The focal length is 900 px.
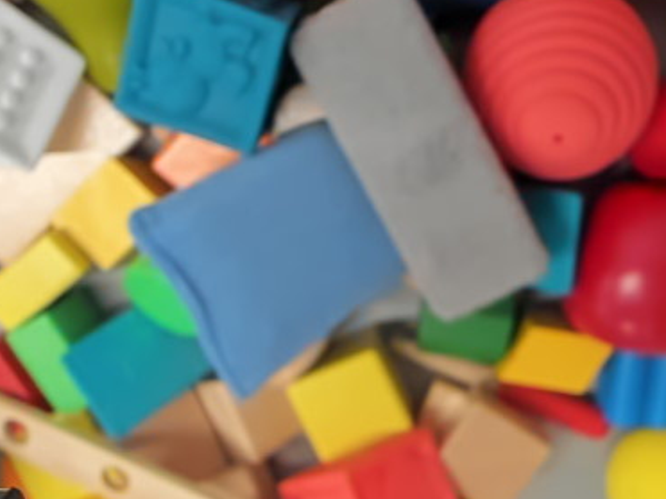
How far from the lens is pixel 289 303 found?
0.363 meters

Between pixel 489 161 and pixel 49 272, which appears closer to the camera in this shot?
pixel 489 161

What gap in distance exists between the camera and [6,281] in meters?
0.405

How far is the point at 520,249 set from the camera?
13.65 inches

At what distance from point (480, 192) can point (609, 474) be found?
161mm

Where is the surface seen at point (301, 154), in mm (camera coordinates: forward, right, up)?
(366, -13, 36)

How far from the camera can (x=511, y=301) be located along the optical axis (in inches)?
16.03

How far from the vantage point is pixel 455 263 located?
1.164 ft

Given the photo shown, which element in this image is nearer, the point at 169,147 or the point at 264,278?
the point at 264,278

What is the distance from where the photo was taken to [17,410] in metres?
0.418

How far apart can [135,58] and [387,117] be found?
0.301 feet

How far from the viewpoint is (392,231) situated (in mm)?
361

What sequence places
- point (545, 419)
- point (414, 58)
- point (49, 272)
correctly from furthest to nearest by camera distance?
point (545, 419) > point (49, 272) > point (414, 58)

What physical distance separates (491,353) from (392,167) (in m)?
0.104

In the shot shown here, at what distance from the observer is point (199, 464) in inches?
17.30

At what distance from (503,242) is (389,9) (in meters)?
0.092

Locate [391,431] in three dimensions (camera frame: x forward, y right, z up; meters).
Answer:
(0.411, 0.023, -0.078)

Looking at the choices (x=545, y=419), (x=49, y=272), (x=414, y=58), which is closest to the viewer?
(x=414, y=58)

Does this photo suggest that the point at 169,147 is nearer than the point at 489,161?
No

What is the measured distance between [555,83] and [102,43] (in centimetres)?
17.5

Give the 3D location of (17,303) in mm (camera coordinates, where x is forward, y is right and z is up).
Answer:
(407, -129, -22)

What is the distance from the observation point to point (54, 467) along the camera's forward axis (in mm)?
422

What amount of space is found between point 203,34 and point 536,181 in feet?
0.483
